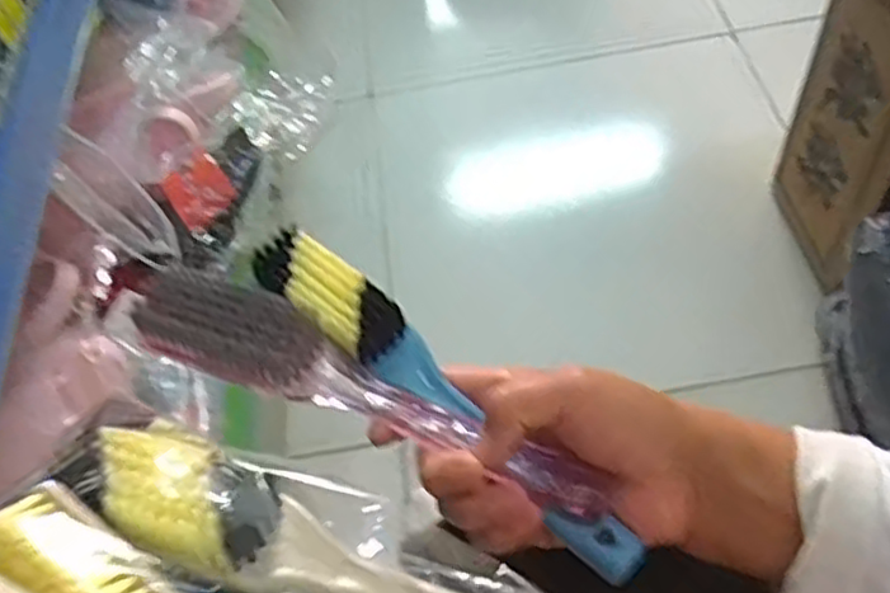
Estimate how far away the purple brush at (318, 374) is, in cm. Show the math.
Opposite edges: (134, 292), (600, 476)
Real size parallel to the image plane ≈ 22.7 cm
Apparent size = √((600 − 134)² + (476 − 292)²) = 501 px
Focal length ≈ 800 px
Depth = focal length × real size ÷ apparent size = 800 × 22.7 ÷ 501 = 36.2 cm
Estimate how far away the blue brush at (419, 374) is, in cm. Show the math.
Opposite edges: (266, 242), (642, 565)
Real size parallel to the image plane ≈ 23.2 cm
Apparent size = √((642 − 266)² + (565 − 242)²) = 496 px
Depth = focal length × real size ÷ apparent size = 800 × 23.2 ÷ 496 = 37.4 cm
